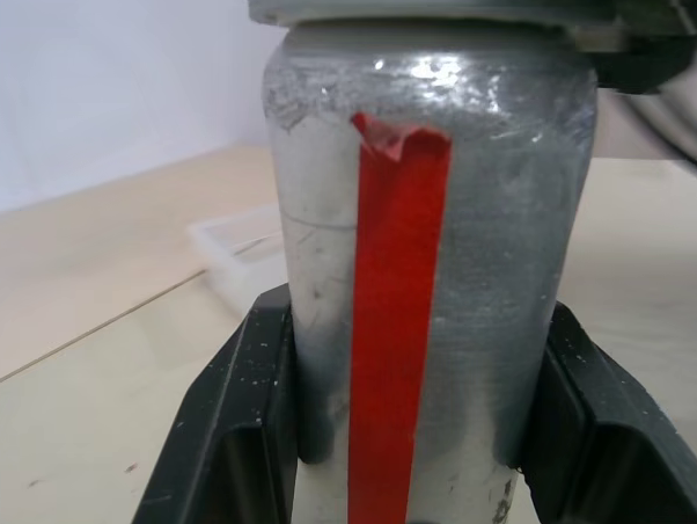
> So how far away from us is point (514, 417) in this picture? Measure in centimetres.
Around 6.8 cm.
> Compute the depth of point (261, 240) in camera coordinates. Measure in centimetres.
About 35.5 cm.
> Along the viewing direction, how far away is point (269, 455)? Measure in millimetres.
60 mm from the camera.
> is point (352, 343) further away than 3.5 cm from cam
Yep.
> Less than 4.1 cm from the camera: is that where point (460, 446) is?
Nope.
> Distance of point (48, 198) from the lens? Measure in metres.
Point (48, 198) sits about 0.592 m away.
